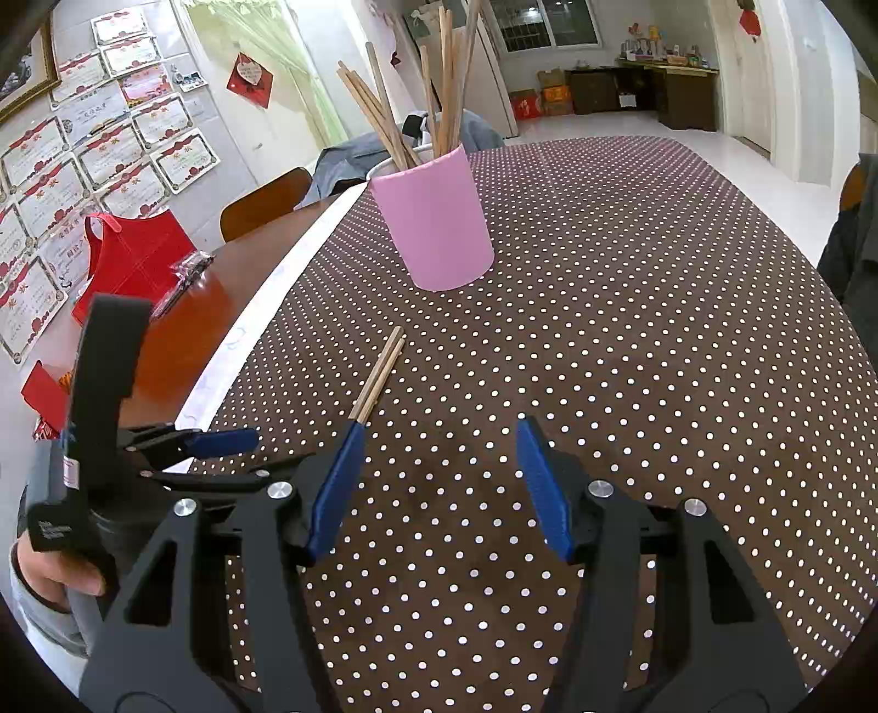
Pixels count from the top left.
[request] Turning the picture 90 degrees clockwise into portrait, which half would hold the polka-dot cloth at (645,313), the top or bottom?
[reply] Bottom
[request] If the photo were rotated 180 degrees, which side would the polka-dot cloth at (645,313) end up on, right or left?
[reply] Left
